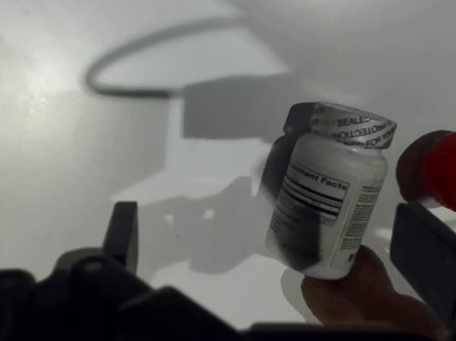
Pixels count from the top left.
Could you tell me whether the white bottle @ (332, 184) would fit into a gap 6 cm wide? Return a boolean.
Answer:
True
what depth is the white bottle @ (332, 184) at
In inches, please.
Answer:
Maybe 8.8 in.
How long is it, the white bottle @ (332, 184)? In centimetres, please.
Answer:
Looks like 8.5 cm.
